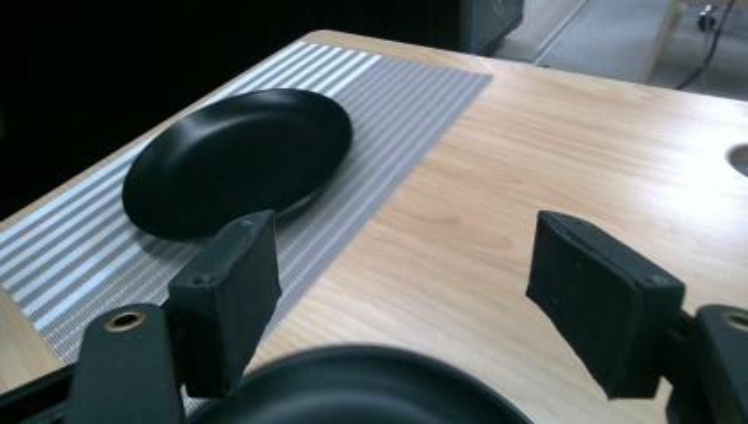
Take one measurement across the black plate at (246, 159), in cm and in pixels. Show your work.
True size ≈ 20.7 cm
Edge pixels: (123, 191), (352, 133)
Apparent size = √((352 − 123)² + (191 − 133)²) = 236 px
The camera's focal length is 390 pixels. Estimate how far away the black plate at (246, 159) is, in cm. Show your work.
Distance = focal length × true size ÷ apparent size = 390 × 20.7 ÷ 236 = 34.2 cm
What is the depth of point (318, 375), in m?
0.193
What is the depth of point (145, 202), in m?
0.331
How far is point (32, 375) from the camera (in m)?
0.253
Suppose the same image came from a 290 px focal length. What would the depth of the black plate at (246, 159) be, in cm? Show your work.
Distance = focal length × true size ÷ apparent size = 290 × 20.7 ÷ 236 = 25.4 cm
